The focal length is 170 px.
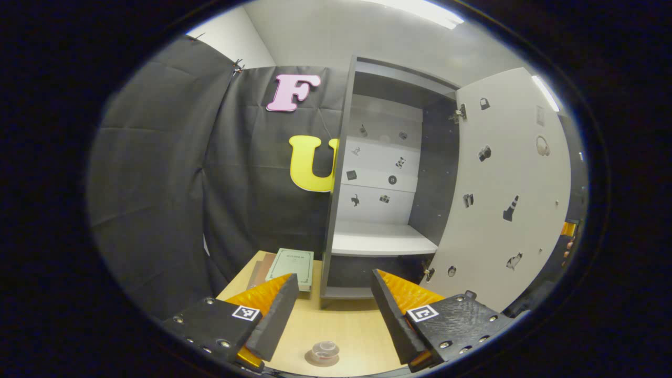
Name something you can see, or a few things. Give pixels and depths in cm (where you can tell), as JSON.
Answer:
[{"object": "green book", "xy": [290, 264], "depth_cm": 63.9}, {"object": "cabinet door", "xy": [506, 195]}, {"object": "small clear bottle", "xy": [325, 349]}, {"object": "pale bench", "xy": [342, 325]}]

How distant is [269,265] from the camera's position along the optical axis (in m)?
0.642

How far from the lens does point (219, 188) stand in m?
0.800

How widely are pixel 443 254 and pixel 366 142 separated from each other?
22.69 inches

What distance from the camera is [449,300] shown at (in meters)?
0.065

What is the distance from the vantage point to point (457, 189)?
16.32 inches

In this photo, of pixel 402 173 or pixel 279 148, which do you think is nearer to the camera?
pixel 402 173

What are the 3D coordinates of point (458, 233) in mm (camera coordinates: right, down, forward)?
(354, 134, 375)

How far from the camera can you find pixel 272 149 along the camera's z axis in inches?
32.47

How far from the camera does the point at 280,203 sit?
2.802 feet

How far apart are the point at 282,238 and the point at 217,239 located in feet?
1.468

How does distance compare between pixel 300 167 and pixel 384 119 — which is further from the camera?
pixel 300 167

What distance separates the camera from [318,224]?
0.886m

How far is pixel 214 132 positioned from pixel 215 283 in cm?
113.9

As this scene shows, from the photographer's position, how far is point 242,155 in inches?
31.66

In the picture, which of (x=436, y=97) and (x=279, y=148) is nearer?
(x=436, y=97)

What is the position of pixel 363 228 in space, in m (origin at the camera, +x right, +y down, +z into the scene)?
(0.106, 0.157, 0.632)

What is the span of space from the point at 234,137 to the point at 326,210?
0.710m
